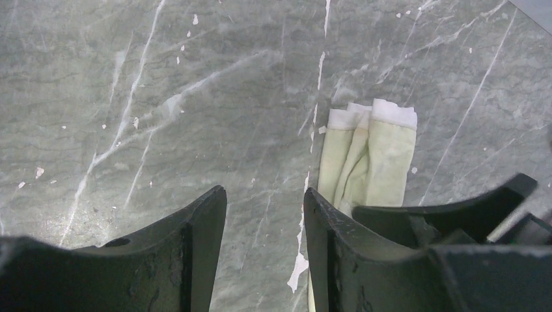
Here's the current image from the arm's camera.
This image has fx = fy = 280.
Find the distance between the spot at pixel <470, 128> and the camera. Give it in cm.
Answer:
29.5 cm
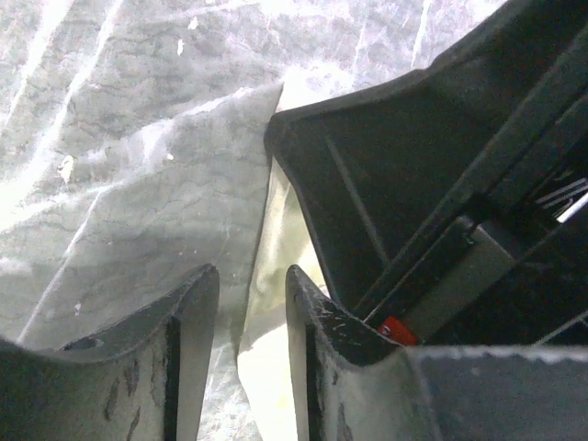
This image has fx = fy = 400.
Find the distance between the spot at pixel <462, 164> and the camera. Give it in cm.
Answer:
8.6 cm
